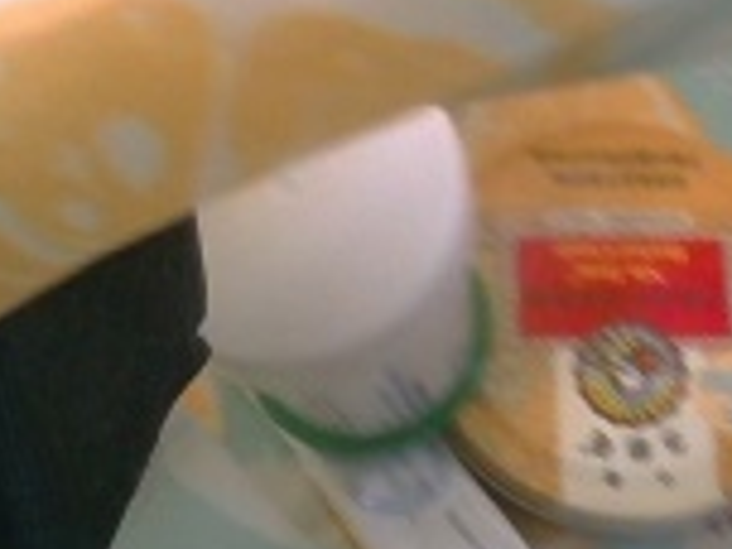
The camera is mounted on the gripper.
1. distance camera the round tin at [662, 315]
17.2cm.
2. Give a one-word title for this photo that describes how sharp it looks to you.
Blurry
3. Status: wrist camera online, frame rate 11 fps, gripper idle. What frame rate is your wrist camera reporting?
11 fps
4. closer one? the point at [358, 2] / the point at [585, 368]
The point at [358, 2].
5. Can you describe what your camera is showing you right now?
The view is a blurry close-up of a pale surface patterned with large orange shapes. A white rounded object with a green band around it is in the middle, next to a dark shape on the left. On the right is an orange tin-like container with a red label and a round emblem.
